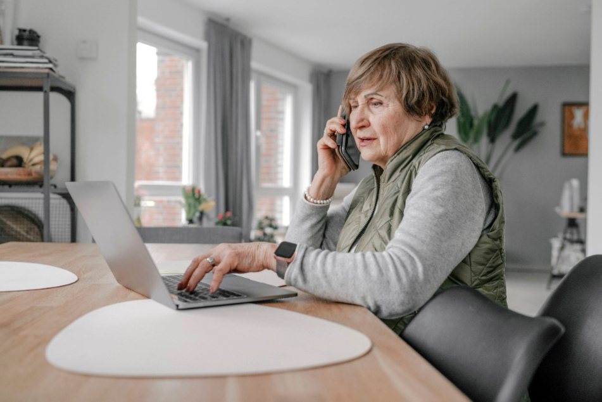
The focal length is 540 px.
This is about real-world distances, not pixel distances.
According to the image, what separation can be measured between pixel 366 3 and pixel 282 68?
1.94 meters

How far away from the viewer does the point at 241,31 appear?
555cm

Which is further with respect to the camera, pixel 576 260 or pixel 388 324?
pixel 576 260

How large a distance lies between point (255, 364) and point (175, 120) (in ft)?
15.5

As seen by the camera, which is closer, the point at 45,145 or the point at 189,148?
the point at 45,145

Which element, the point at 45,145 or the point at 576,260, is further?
the point at 576,260

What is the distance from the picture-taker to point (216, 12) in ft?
16.5

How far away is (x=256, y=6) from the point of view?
190 inches

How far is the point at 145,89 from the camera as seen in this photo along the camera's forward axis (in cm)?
479

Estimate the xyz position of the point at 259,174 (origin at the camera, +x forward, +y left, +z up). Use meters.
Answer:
(6.46, 0.50, 0.32)

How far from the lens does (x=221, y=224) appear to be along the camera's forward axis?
175 inches

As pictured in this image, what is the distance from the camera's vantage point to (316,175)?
1478 millimetres

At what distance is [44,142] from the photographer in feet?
8.25

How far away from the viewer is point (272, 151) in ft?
22.1

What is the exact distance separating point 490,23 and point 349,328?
16.9ft

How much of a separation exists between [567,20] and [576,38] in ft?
2.56

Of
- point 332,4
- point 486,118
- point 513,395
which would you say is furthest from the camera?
point 486,118

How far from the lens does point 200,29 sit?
498cm

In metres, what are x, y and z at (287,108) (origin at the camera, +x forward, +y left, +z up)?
(6.97, 0.17, 1.20)

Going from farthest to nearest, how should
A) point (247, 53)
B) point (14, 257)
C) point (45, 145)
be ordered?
point (247, 53) → point (45, 145) → point (14, 257)

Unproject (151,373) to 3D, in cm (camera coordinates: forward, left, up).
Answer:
(55, 15, -18)

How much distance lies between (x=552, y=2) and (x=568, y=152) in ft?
9.94

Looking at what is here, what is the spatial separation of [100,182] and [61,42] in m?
2.27
